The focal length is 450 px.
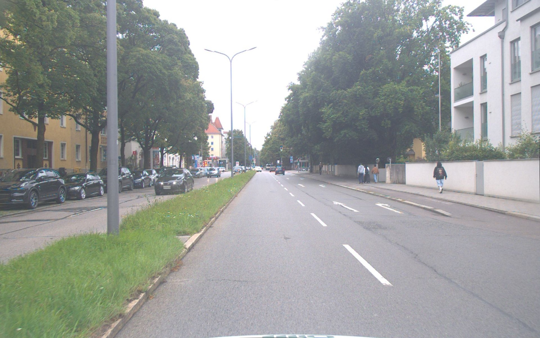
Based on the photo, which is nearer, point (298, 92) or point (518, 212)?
point (518, 212)

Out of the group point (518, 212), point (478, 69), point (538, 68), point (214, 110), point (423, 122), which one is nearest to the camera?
point (518, 212)

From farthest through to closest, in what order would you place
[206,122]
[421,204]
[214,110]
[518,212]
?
[214,110], [206,122], [421,204], [518,212]

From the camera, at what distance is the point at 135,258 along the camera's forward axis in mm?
5730

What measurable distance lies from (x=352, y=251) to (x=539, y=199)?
1291cm

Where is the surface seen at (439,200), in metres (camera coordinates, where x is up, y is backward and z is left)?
(-1.50, -20.77, -7.55)

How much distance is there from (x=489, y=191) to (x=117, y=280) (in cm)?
2040

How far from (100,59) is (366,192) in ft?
60.2

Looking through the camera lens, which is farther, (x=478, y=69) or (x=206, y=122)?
(x=206, y=122)

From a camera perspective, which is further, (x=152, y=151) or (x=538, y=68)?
(x=152, y=151)

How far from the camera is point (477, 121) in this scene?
29647 millimetres

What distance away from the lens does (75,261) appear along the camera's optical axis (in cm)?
569

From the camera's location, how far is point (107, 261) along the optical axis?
18.4ft

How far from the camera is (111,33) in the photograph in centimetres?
694

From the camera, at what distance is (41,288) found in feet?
13.7

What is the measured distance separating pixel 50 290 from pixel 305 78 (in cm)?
4920

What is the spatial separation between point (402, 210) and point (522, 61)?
12.5m

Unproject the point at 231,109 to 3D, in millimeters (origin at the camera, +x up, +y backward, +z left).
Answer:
(4299, -36023, 3380)

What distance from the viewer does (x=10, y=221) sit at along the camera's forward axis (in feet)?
48.4

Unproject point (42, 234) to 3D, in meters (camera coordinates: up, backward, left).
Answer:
(-1.57, -10.96, 5.59)

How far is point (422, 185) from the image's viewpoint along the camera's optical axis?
30.0 meters

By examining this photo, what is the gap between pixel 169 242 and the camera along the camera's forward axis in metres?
6.97

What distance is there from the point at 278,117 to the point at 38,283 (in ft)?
174
